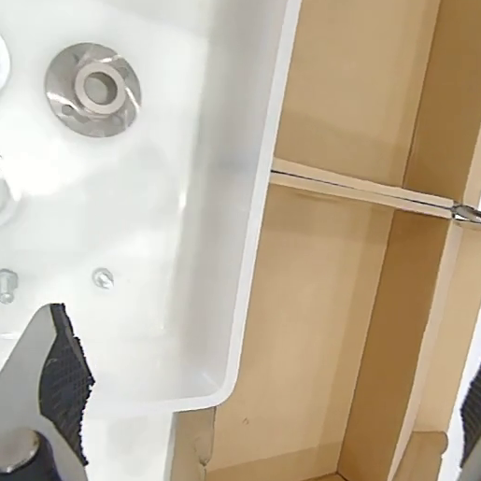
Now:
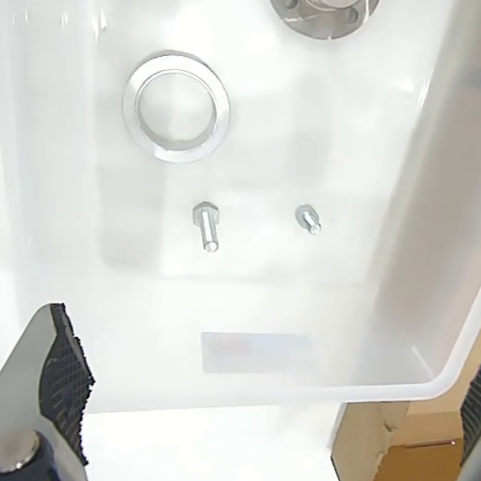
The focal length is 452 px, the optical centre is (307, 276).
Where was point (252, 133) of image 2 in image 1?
[44, 208]
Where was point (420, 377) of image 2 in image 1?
[209, 391]
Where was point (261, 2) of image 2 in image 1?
[43, 111]
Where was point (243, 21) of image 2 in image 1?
[30, 124]
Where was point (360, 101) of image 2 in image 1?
[136, 182]
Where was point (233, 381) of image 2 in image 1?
hidden
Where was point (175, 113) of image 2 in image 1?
out of view
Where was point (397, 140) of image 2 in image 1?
[172, 211]
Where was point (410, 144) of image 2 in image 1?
[183, 214]
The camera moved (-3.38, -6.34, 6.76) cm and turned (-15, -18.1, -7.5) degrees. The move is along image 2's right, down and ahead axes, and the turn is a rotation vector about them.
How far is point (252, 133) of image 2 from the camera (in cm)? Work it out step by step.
In image 1: (44, 208)
Lens distortion: small
Without the rotation = (44, 208) rotated by (15, 18.1, 7.5) degrees = (215, 70)
Disparity in y = 70 - 133 = -63 px
Pixels from centre = 70 - 276 = -206 px
Depth = (focal length × move down - pixels from centre × move ahead) / disparity = (452 × (-6.34) - (-206) × 6.76) / (-63) = (-2865.68 - (-1392.56)) / (-63) = -1473.12 / (-63) = 23.4 cm
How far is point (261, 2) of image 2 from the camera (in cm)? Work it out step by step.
In image 1: (43, 111)
Lens distortion: too large to triangulate
Depth by eye ≈ 20.6 cm
